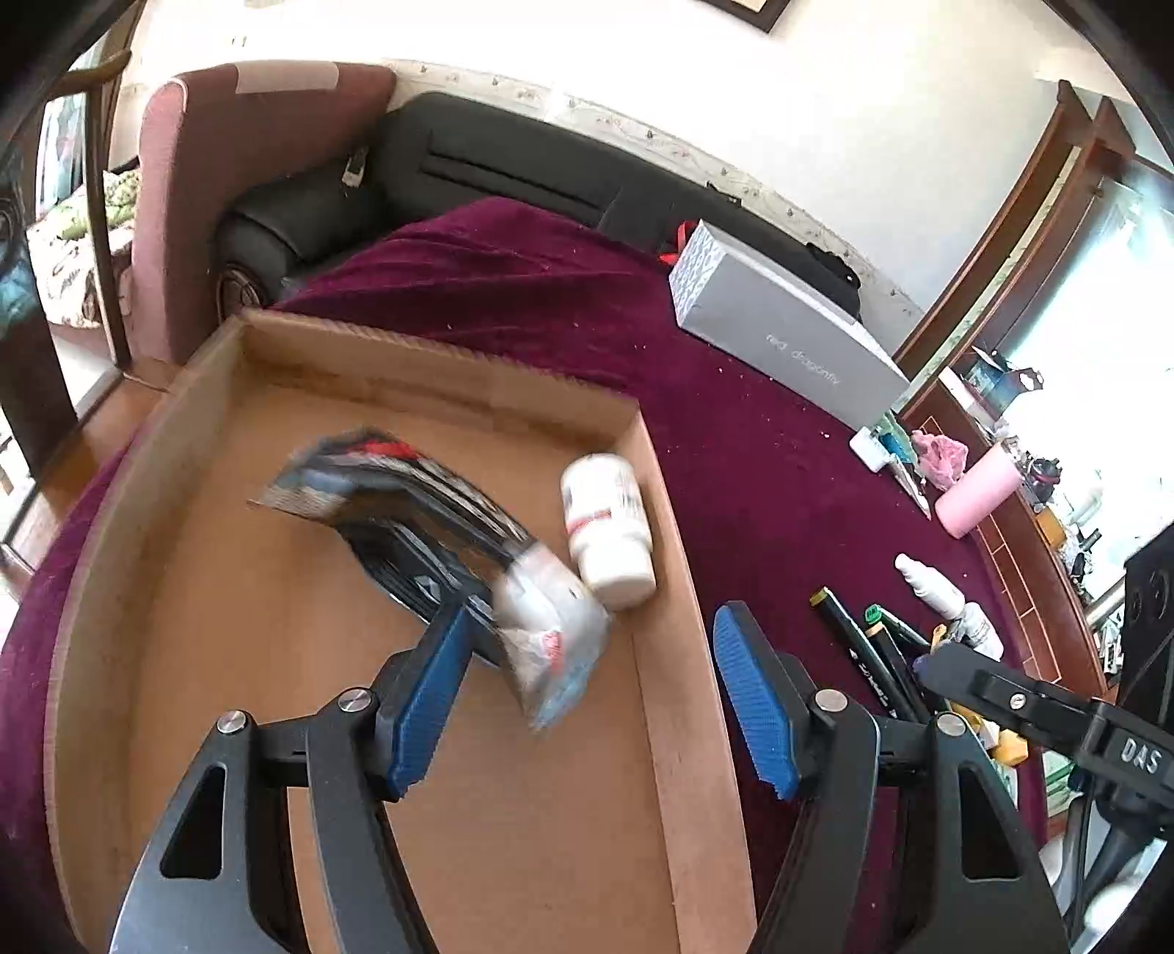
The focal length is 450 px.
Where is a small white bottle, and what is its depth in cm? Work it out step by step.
Location: (609, 531)
Endpoints: (588, 455), (626, 607)
Size in the image = √((626 - 588)² + (607 - 455)²) = 157 px
Physical size ≈ 6.7 cm
Depth = focal length × physical size / size in the image = 450 × 6.7 / 157 = 19.2 cm
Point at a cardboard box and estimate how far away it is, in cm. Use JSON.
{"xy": [601, 833], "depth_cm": 12.3}
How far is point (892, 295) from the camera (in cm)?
143.1
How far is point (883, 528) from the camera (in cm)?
37.2
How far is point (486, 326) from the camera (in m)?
0.283
